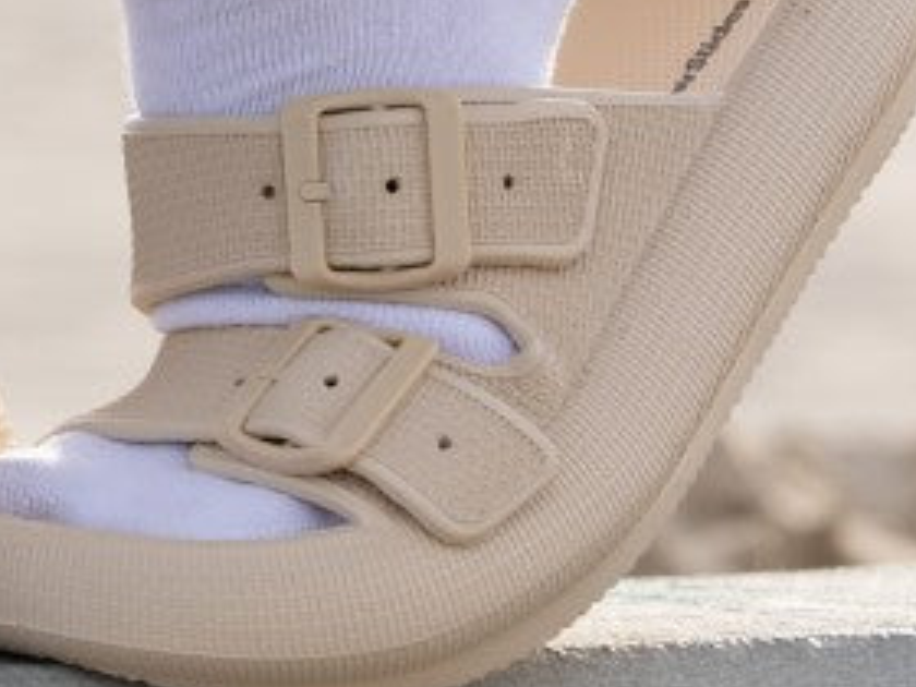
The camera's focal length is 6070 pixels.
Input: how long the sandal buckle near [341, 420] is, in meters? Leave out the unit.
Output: 0.047
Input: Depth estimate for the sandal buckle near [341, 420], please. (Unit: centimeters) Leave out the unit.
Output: 123.7
